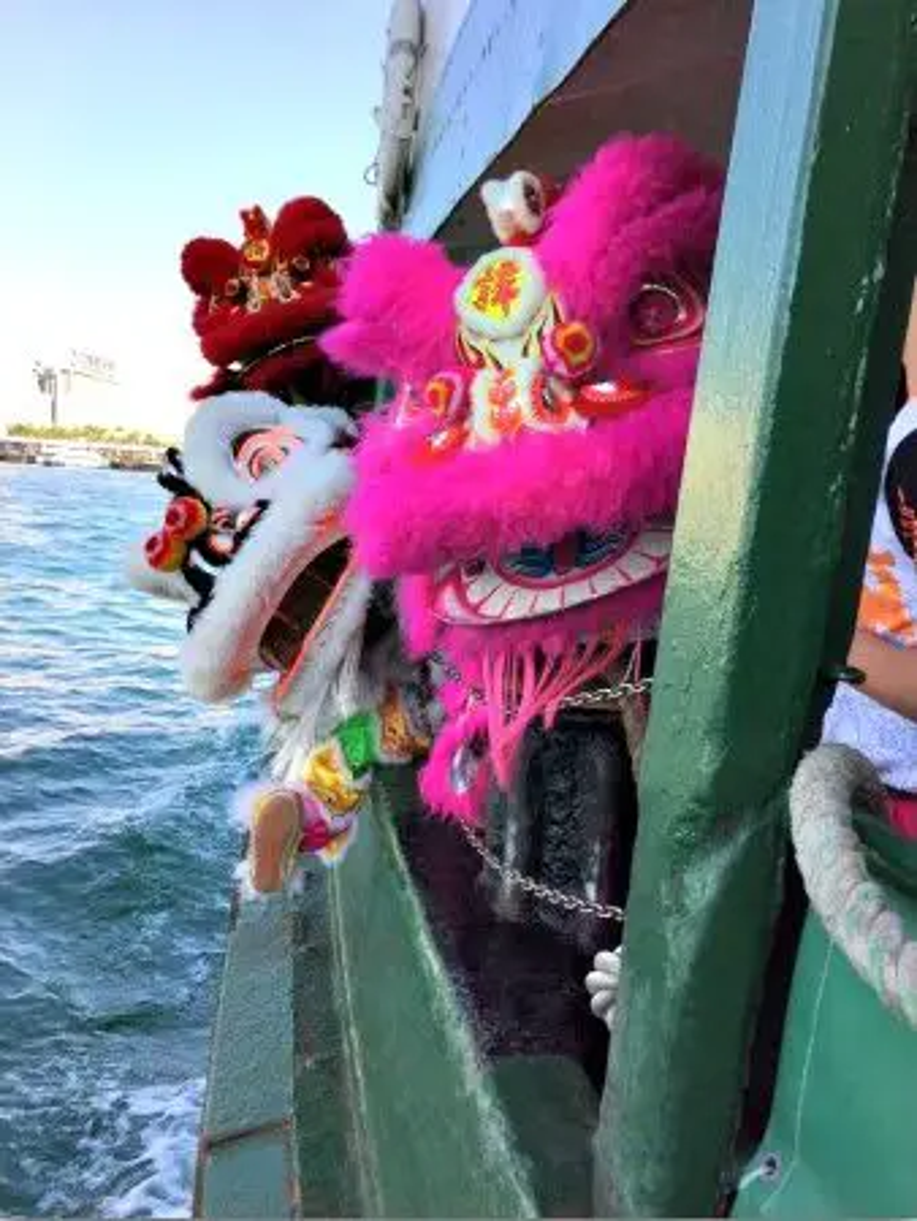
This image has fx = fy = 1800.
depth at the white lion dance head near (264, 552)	2.6 m
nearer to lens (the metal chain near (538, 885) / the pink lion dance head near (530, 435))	the pink lion dance head
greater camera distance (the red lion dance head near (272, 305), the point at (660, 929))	the red lion dance head near (272, 305)
